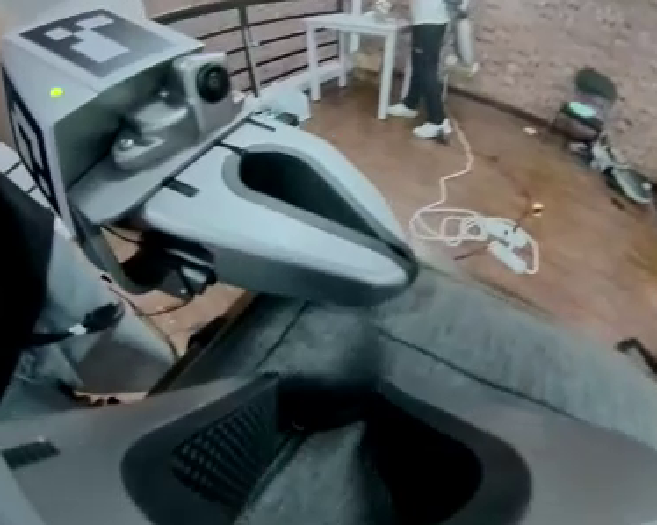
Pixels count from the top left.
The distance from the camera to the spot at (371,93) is 248.7 centimetres.
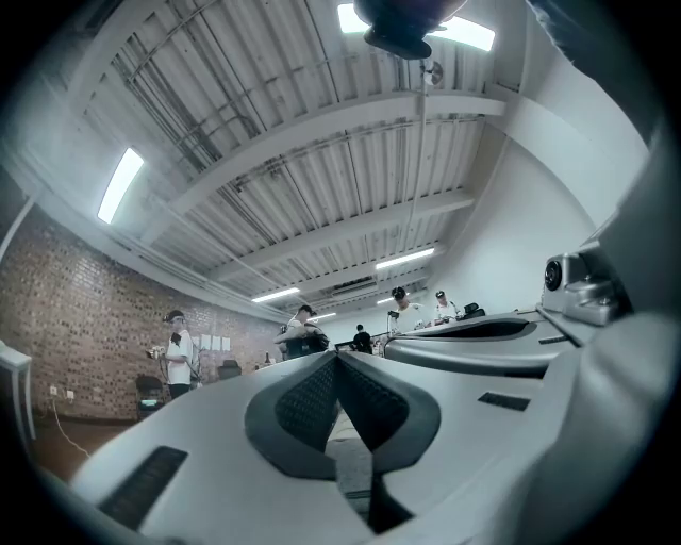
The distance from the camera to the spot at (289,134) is 108.8 centimetres.
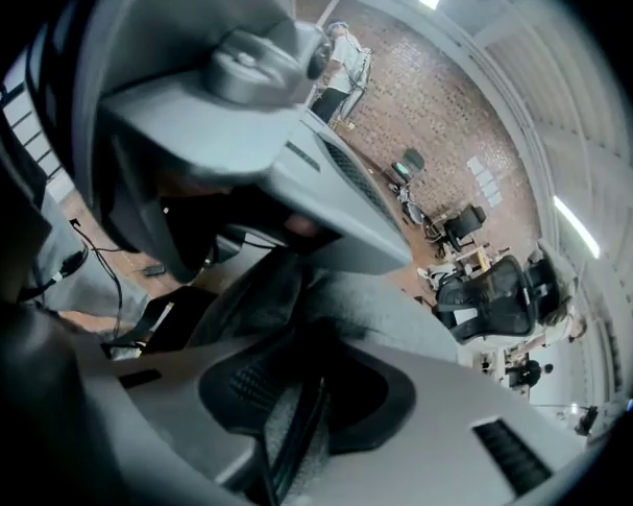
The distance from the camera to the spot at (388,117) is 203.9 centimetres.
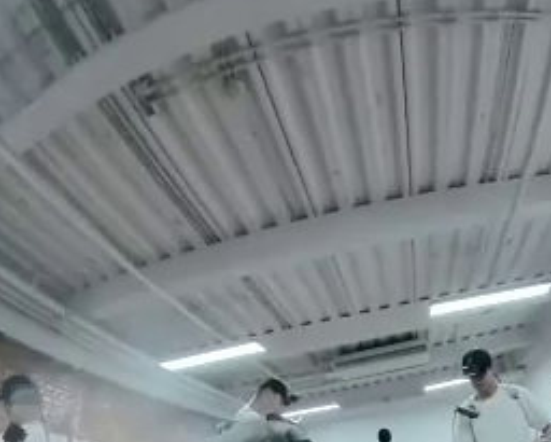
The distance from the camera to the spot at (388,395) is 379.8 centimetres.
